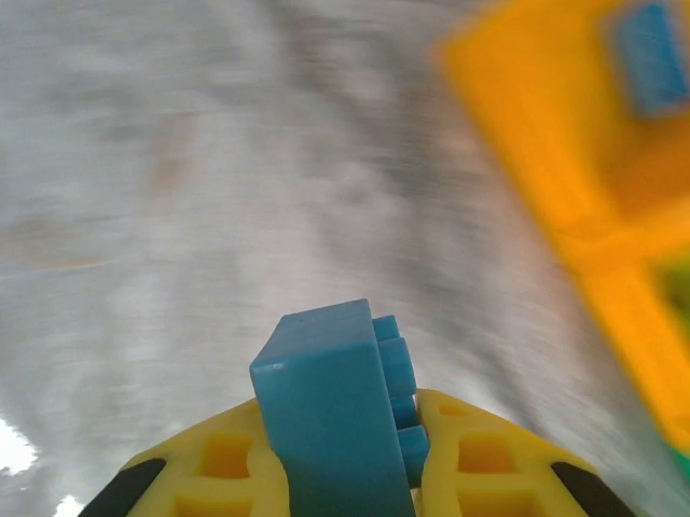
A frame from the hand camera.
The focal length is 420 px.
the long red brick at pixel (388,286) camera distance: Not in the image
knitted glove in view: No
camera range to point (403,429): 0.070 m
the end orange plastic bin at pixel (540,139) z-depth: 0.185 m
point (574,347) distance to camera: 0.239 m
